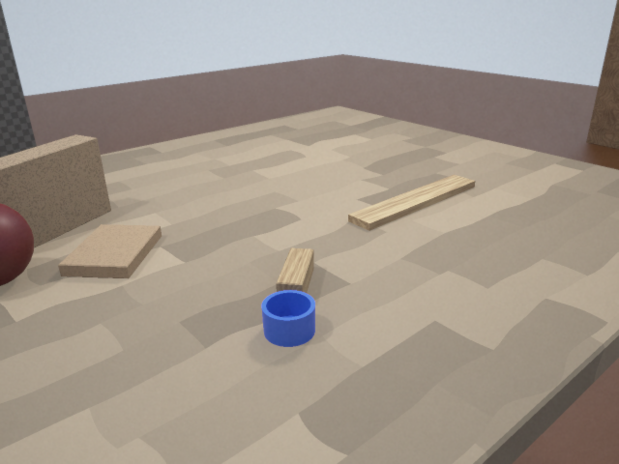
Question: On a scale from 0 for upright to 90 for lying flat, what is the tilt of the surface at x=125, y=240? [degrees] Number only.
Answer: 90

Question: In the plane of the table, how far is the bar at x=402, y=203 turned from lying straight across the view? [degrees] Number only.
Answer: 40

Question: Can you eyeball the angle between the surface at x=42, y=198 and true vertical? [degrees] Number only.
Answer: 0

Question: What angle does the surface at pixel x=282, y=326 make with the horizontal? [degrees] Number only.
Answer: 89

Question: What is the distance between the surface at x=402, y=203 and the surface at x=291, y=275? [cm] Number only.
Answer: 19.0

